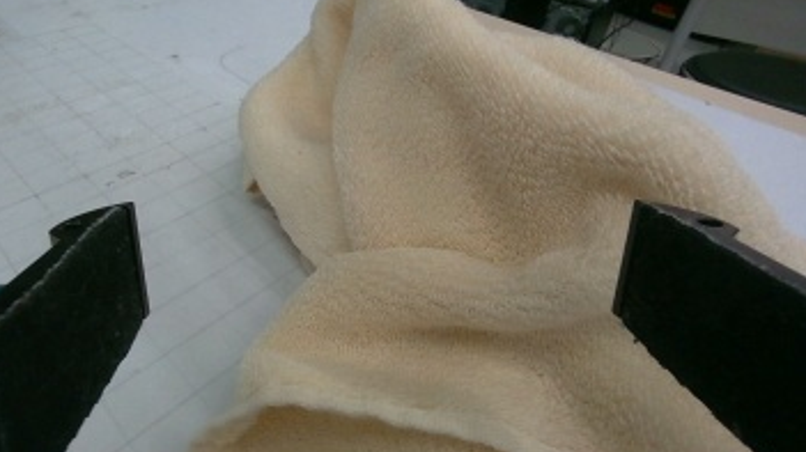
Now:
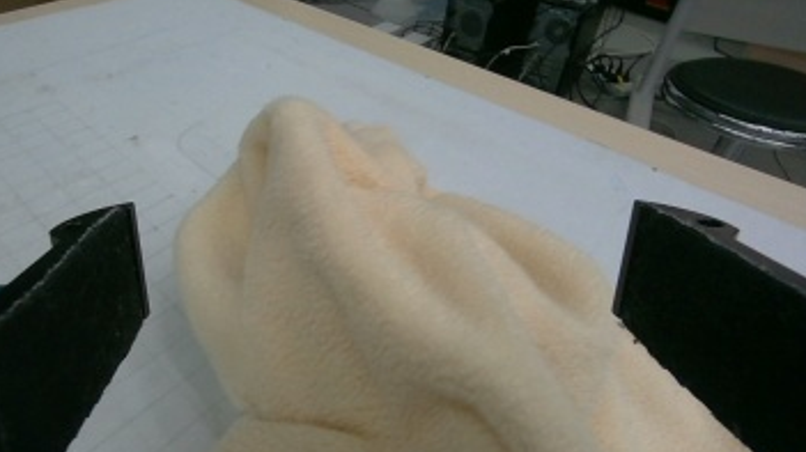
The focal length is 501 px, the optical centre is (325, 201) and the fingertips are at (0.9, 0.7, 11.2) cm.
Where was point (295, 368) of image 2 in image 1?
[398, 193]
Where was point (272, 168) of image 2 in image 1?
[368, 1]
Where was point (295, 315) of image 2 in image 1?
[399, 138]
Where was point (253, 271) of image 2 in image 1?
[345, 107]
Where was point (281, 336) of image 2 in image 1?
[381, 163]
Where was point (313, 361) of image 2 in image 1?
[420, 182]
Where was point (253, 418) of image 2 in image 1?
[344, 252]
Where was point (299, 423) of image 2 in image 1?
[403, 247]
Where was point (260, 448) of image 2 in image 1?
[346, 281]
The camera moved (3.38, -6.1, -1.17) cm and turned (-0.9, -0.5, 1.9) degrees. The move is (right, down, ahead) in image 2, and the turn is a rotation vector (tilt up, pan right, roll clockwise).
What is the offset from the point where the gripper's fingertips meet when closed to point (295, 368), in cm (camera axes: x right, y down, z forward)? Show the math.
Same point in image 1: (398, 193)
Lens distortion: small
With the camera's turn undone = (398, 193) rotated by (0.9, 0.5, -1.9) degrees = (402, 183)
Disparity in y = 183 - 368 = -185 px
Pixels from centre = 183 - 201 = -18 px
Depth = (focal length * move down - pixels from centre * move ahead) / disparity = (501 * (-6.1) - (-18) * (-1.17)) / (-185) = (-3056.1 - 21.06) / (-185) = -3077.16 / (-185) = 16.6 cm
Right of the camera = (x - centre x) * depth / focal length = (295 - 325) * 16.6 / 501 = -1.0 cm
Down from the camera = (y - centre y) * depth / focal length = (368 - 201) * 16.6 / 501 = 5.5 cm
Offset = (right, down, depth) - fingertips = (-1.0, 5.5, 16.6) - (0.9, 0.7, 11.2) = (-1.9, 4.8, 5.4) cm
Between the fingers? no
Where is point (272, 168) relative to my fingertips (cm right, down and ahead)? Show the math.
Same point in image 1: (368, 1)
Lens distortion: small
With the camera's turn undone = (368, 1) rotated by (0.9, 0.5, -1.9) degrees = (366, -10)
Disparity in y = -10 - 168 = -178 px
Pixels from centre = -10 - 201 = -211 px
Depth = (focal length * move down - pixels from centre * move ahead) / disparity = (501 * (-6.1) - (-211) * (-1.17)) / (-178) = (-3056.1 - 246.87) / (-178) = -3302.97 / (-178) = 18.6 cm
Right of the camera = (x - centre x) * depth / focal length = (272 - 325) * 18.6 / 501 = -2.0 cm
Down from the camera = (y - centre y) * depth / focal length = (168 - 201) * 18.6 / 501 = -1.2 cm
Offset = (right, down, depth) - fingertips = (-2.0, -1.2, 18.6) - (0.9, 0.7, 11.2) = (-2.9, -1.9, 7.4) cm
Between the fingers? no
